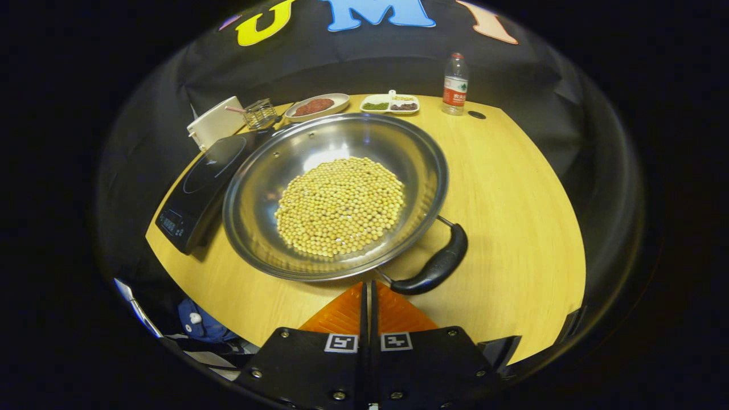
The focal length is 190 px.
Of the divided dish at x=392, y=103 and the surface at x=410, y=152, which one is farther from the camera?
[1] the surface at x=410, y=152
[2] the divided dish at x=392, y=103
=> [2] the divided dish at x=392, y=103
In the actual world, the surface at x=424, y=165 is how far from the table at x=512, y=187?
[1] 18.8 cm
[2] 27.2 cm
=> [1] 18.8 cm
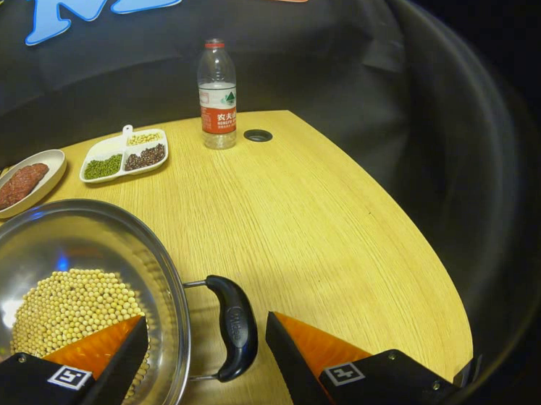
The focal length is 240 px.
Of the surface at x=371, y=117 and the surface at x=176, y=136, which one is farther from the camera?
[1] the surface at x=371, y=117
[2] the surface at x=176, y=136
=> [1] the surface at x=371, y=117
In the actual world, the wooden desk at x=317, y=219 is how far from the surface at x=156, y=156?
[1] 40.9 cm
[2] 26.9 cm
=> [2] 26.9 cm
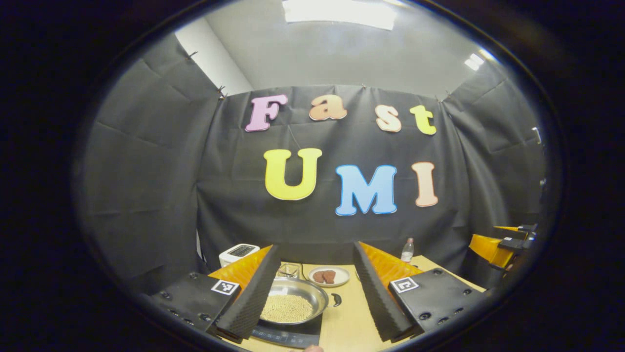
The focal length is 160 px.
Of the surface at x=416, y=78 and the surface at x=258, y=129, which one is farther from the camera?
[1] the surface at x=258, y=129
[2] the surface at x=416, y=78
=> [2] the surface at x=416, y=78
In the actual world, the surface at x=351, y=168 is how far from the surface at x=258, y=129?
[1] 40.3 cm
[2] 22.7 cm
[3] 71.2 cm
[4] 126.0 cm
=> [3] 71.2 cm
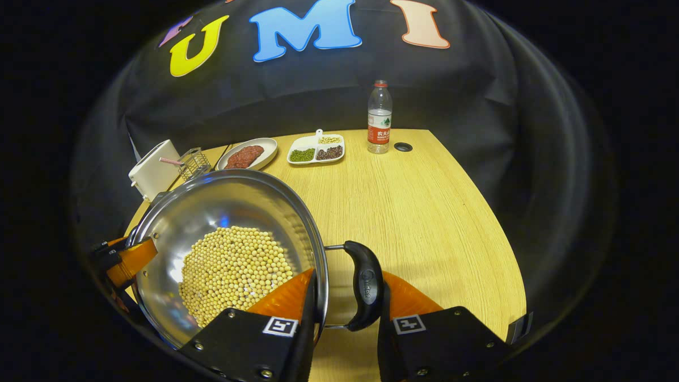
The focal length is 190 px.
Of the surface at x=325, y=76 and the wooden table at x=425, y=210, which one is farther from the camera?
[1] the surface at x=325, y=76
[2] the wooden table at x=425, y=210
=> [1] the surface at x=325, y=76
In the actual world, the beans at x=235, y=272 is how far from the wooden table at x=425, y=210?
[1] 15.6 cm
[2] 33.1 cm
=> [2] 33.1 cm
